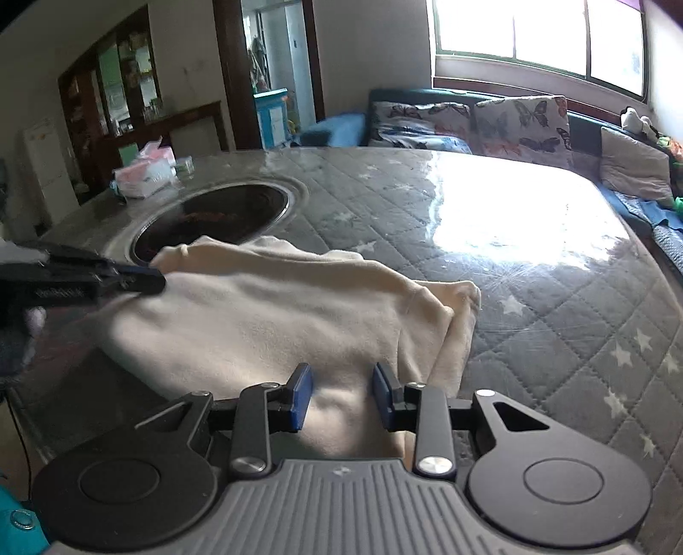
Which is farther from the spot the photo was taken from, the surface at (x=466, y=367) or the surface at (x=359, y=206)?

The surface at (x=359, y=206)

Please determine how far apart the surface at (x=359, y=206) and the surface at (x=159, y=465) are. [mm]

362 mm

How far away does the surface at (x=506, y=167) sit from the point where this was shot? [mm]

481 mm

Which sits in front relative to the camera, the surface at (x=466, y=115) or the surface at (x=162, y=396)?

The surface at (x=162, y=396)

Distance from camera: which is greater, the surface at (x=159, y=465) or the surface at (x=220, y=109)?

The surface at (x=220, y=109)

